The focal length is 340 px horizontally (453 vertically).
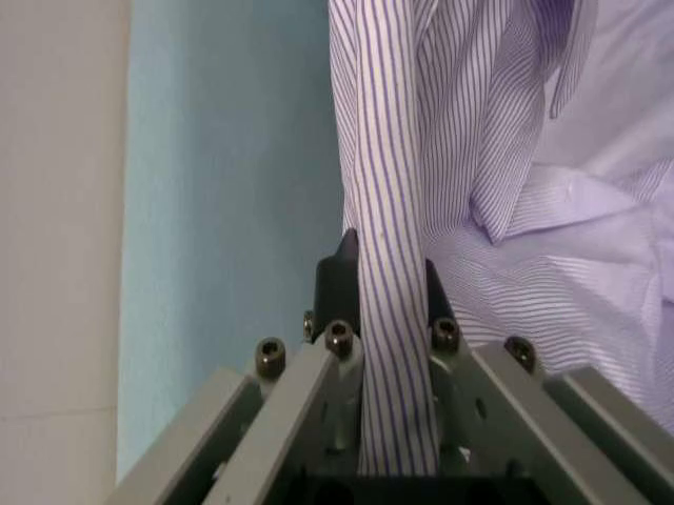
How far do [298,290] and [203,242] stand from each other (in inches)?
5.11

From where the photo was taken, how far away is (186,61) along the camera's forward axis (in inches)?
18.11

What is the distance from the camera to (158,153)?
406 mm

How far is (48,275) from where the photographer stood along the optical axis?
1.174ft

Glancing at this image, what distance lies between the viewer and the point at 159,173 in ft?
1.315

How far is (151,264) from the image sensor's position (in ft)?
1.248

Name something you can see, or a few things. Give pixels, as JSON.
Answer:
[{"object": "striped shirt", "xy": [392, 316]}]

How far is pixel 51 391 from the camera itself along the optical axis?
33.6 cm

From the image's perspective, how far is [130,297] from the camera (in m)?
0.379

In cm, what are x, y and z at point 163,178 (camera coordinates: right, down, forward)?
(-20.1, -6.7, 40.0)

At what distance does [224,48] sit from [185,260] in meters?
0.263

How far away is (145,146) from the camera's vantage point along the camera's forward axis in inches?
16.01

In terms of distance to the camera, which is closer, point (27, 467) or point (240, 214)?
point (27, 467)

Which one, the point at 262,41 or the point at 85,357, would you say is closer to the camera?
the point at 85,357

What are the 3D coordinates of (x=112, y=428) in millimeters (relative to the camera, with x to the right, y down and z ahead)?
(-243, 143, 368)

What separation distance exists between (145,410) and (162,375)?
0.032 metres

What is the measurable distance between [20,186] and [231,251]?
0.221 m
